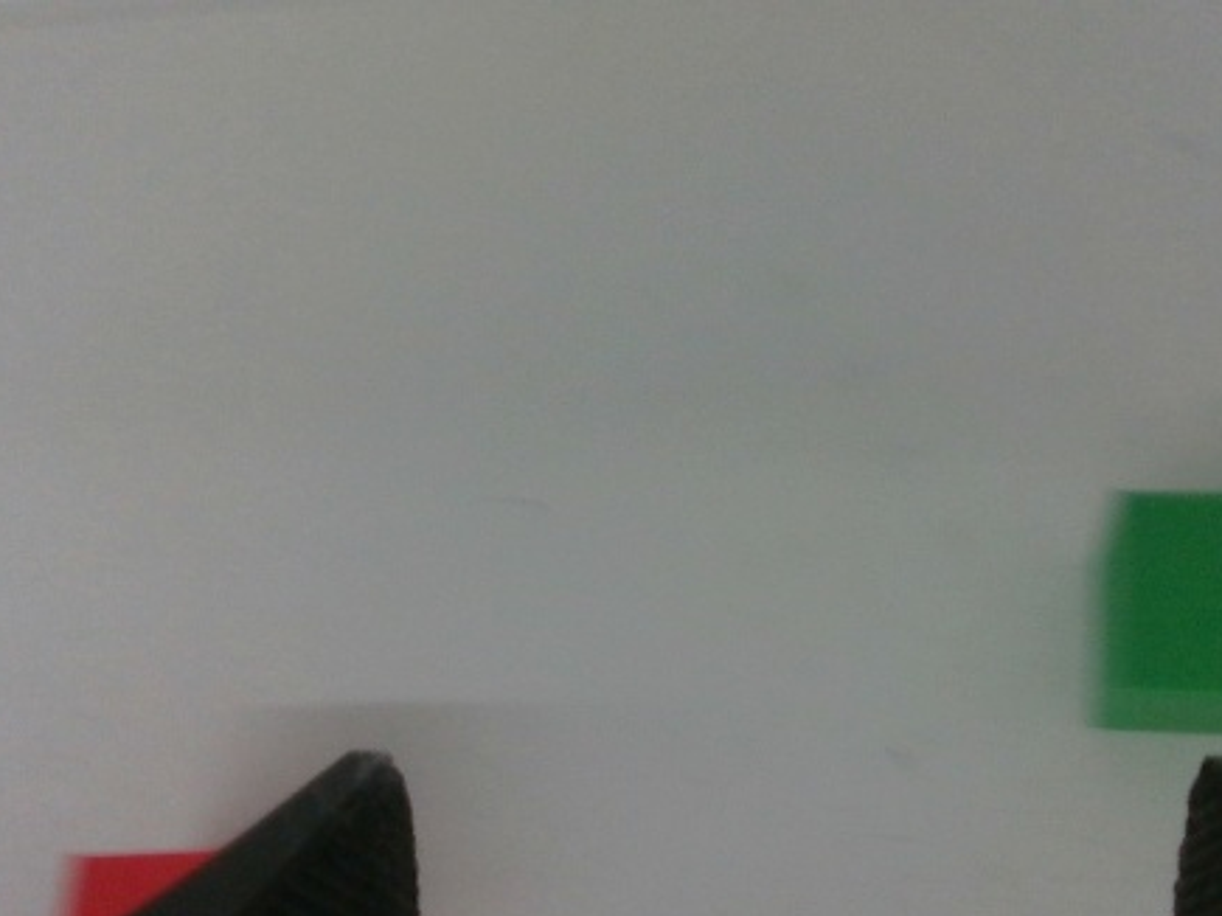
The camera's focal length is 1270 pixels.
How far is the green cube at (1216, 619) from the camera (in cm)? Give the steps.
Physical size ≈ 6.2 cm
Edges: (1214, 732), (1219, 496)
Size in pixels = sqrt((1219 - 1214)^2 + (732 - 496)^2) = 236 px
Distance from the camera = focal length * physical size / size in pixels = 1270 * 6.2 / 236 = 33.4 cm
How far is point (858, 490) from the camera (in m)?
0.376
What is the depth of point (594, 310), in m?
0.406
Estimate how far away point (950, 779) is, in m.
0.345
